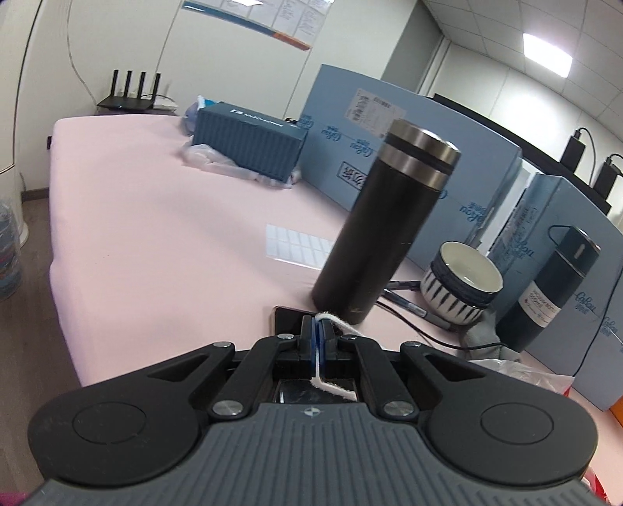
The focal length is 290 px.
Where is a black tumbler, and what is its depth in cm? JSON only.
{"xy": [414, 164], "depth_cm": 22.2}
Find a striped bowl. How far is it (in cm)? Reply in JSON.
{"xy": [461, 281], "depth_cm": 34.9}
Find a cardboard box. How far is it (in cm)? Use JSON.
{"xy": [349, 113], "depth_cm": 56.9}
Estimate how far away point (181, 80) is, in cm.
150.6
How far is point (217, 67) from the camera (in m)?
1.630
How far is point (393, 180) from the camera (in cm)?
23.2
